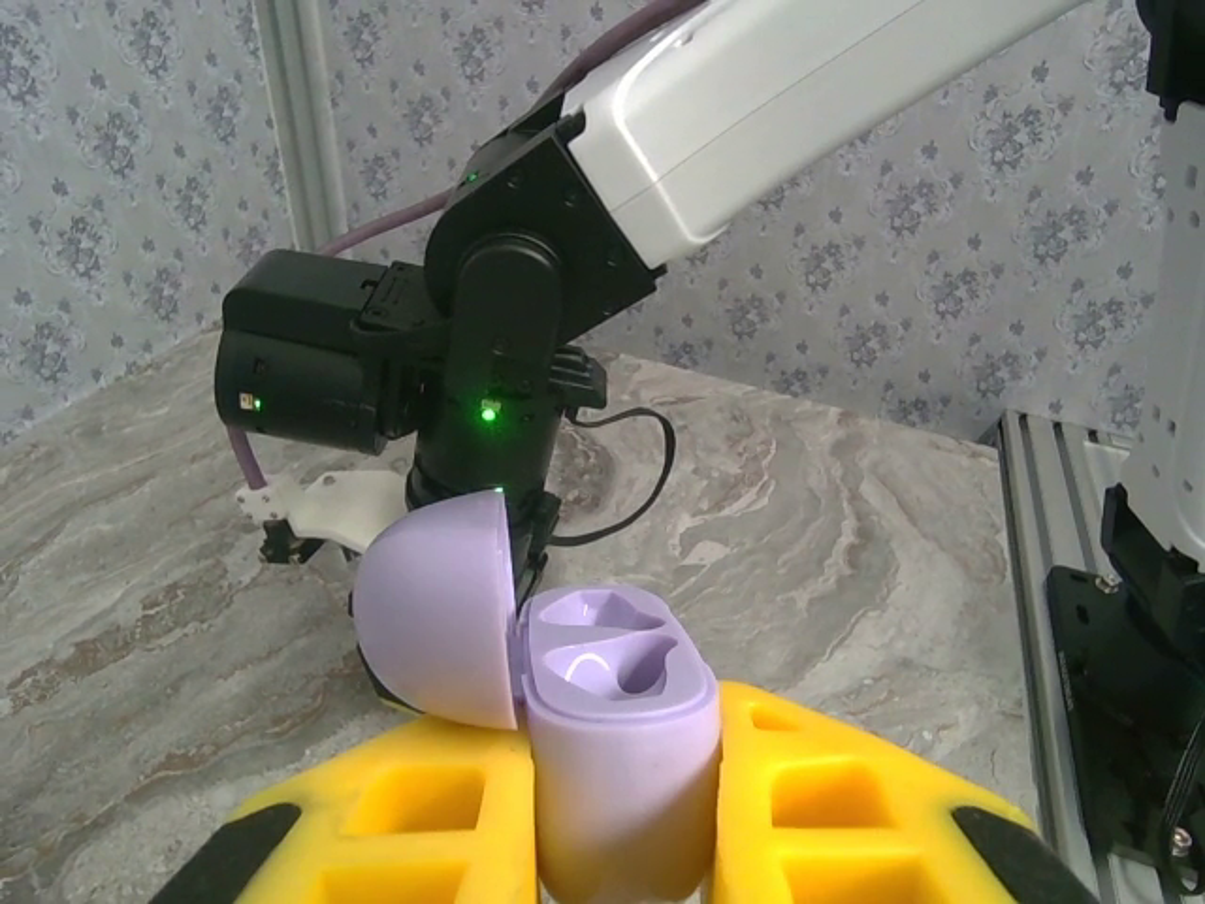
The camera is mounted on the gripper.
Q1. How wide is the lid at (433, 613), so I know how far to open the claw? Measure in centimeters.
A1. 1.6 cm

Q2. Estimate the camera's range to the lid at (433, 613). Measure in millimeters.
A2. Maybe 72 mm.

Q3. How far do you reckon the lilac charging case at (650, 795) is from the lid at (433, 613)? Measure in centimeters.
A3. That's roughly 2.7 cm.

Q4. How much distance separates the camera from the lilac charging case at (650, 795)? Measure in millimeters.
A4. It's 69 mm away.

